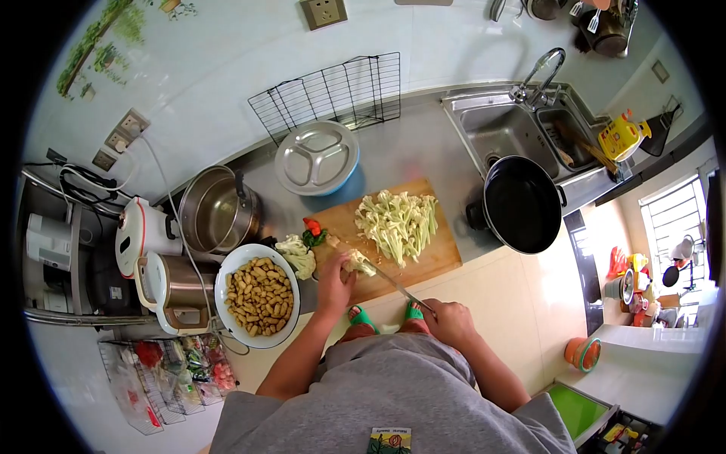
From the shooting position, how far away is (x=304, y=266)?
1.779 feet

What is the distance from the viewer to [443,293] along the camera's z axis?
4.179ft

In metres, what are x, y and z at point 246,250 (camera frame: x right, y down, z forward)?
(-0.332, 0.060, 0.565)

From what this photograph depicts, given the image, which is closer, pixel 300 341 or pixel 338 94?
pixel 300 341

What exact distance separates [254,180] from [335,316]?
555 millimetres

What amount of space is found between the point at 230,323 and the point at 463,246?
70.1 cm

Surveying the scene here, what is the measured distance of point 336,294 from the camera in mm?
465

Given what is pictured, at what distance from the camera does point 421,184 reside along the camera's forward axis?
2.010 ft

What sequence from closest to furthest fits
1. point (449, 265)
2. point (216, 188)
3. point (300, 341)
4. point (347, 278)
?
point (300, 341)
point (347, 278)
point (449, 265)
point (216, 188)

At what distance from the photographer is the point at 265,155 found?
68.9cm

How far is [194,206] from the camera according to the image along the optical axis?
1.822 ft

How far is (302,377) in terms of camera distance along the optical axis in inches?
13.18

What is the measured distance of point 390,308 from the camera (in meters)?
1.24

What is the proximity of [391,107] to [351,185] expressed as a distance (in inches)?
10.77

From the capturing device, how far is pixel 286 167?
577 millimetres

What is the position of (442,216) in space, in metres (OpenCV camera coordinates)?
(0.187, -0.032, 0.582)

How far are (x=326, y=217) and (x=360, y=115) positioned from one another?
332 mm

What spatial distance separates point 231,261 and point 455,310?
56.7cm

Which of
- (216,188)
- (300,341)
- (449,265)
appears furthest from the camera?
(216,188)

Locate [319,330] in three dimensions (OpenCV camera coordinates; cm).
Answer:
(-10.0, 20.1, 42.2)

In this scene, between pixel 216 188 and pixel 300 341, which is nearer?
pixel 300 341

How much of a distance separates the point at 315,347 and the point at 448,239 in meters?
0.40
